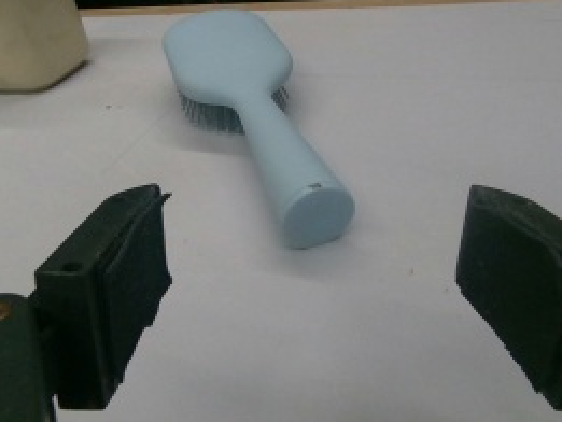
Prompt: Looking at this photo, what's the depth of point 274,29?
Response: ~415 mm.

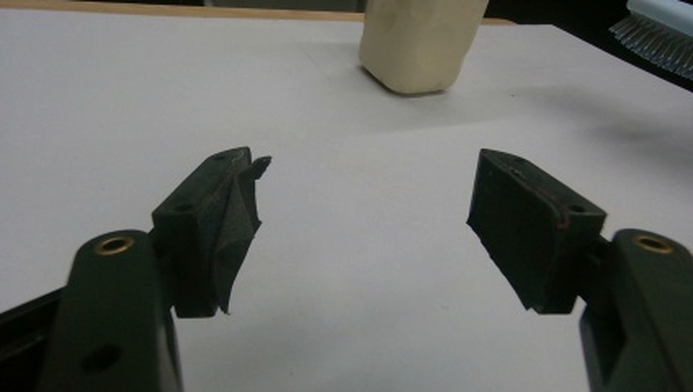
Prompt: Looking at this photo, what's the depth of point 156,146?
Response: ~216 mm.

